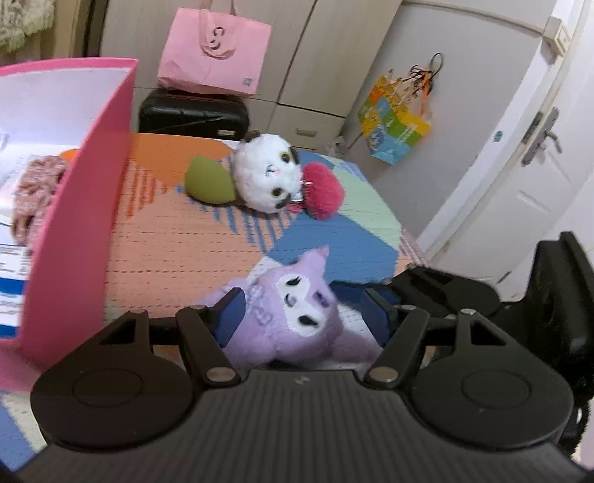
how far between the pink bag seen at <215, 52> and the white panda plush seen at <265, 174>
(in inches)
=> The vector from the pink bag seen at <215, 52> to the white panda plush seen at <265, 174> has a length of 28 inches.
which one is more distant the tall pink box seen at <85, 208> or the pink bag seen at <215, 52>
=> Ranking the tall pink box seen at <85, 208> and the pink bag seen at <215, 52> by depth, the farther comes out as the pink bag.
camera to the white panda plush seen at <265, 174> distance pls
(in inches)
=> The white panda plush seen at <265, 174> sits 9 inches from the camera.
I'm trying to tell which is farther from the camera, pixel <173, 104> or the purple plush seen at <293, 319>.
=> Between the purple plush seen at <293, 319> and pixel <173, 104>, the one that lies farther from the camera is pixel <173, 104>.
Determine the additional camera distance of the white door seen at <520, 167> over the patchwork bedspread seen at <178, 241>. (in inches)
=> How much farther the white door seen at <520, 167> is than the patchwork bedspread seen at <178, 241> from the camera: 17 inches.
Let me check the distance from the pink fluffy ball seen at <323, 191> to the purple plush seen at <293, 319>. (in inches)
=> The direct distance between the pink fluffy ball seen at <323, 191> and the purple plush seen at <293, 319> works out to 7 inches.
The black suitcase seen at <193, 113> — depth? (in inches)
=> The photo places the black suitcase seen at <193, 113> at a depth of 28 inches.
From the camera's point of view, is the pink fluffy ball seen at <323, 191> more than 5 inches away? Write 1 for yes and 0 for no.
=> 1
